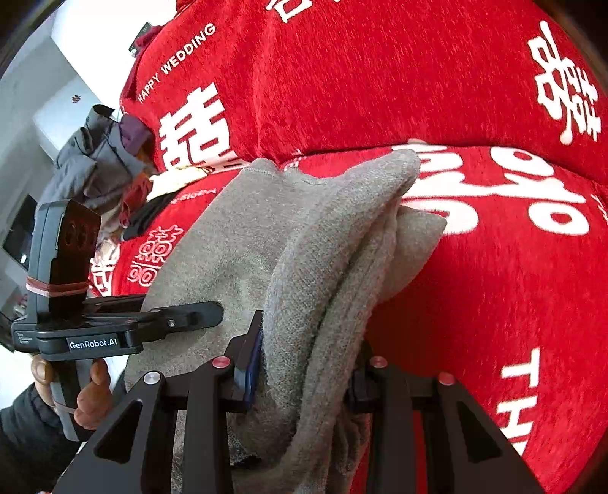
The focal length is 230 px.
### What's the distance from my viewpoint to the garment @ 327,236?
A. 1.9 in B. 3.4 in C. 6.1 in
B. 3.4 in

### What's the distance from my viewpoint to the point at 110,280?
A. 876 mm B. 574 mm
B. 574 mm

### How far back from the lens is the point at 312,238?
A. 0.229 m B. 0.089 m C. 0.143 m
B. 0.089 m

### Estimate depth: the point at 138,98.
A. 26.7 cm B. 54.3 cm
B. 54.3 cm

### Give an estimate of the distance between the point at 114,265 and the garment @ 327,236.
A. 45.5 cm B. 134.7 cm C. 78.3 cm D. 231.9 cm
C. 78.3 cm

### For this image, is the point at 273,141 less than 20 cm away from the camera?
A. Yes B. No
B. No

